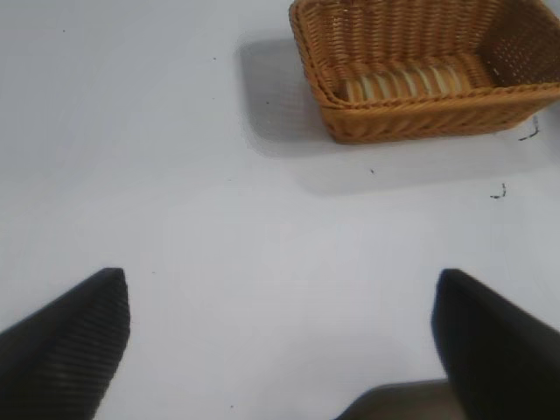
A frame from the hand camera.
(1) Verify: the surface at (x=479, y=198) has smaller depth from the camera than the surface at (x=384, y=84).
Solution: Yes
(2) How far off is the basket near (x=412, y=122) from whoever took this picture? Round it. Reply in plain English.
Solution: Maybe 0.40 m.
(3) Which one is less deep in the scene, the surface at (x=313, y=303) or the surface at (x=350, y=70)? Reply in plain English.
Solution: Going with the surface at (x=313, y=303).
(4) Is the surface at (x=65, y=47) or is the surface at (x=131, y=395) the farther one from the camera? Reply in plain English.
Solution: The surface at (x=65, y=47), by depth.
